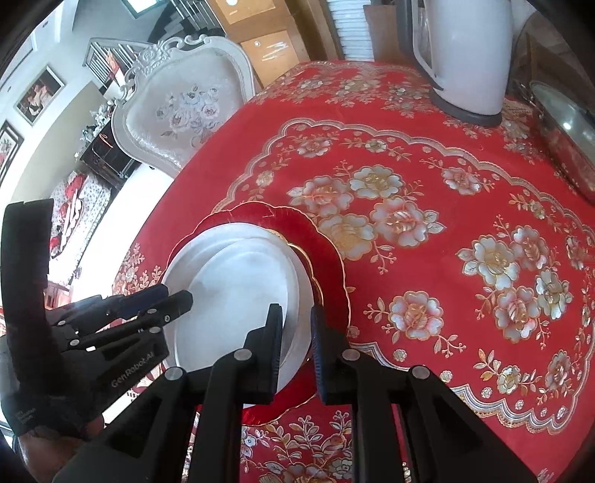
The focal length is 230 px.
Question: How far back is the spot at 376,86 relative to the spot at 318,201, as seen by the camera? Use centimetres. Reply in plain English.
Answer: My estimate is 7.3 centimetres.

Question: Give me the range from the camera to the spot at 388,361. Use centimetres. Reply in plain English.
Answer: The camera is 16.6 centimetres from the spot at 388,361.

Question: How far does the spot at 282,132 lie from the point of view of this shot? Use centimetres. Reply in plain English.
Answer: The camera is 33.7 centimetres from the spot at 282,132.

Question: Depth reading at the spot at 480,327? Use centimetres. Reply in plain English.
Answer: I'd say 14.6 centimetres.

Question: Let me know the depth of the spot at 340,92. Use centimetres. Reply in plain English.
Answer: The depth is 34.6 centimetres.

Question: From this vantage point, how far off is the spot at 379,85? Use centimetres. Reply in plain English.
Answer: 32.8 centimetres, roughly.

